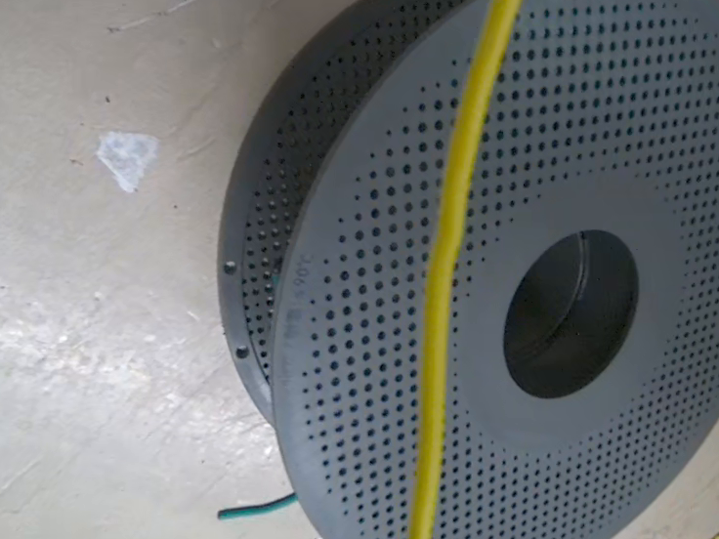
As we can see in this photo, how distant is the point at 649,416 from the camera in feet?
0.776

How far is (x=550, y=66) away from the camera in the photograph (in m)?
0.170

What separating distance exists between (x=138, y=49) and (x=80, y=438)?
120 mm

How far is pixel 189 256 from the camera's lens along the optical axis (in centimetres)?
22.0

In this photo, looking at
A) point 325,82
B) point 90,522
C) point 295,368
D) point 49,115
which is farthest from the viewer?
point 90,522

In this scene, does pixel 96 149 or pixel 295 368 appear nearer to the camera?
pixel 295 368

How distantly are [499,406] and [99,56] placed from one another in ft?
0.500

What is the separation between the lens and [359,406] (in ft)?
0.594

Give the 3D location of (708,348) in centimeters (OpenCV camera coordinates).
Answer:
(13.2, 2.8, 23.7)

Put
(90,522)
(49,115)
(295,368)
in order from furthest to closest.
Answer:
(90,522) > (49,115) > (295,368)

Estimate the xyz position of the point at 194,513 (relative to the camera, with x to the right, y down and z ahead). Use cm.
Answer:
(-6.1, 8.5, 25.3)

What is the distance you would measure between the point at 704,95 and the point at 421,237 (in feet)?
0.341

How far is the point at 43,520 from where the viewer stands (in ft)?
0.757

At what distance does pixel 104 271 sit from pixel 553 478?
162 millimetres

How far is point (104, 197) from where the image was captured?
0.204 m

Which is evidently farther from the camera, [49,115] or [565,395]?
[565,395]

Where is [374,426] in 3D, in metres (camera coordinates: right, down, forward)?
(0.005, 0.041, 0.185)

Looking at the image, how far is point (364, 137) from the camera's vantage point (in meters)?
0.157

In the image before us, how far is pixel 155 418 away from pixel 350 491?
82 mm

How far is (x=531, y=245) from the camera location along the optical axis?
0.619 feet

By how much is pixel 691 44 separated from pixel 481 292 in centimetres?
9.4

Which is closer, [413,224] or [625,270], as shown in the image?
[413,224]

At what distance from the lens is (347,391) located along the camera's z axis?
17.7 cm
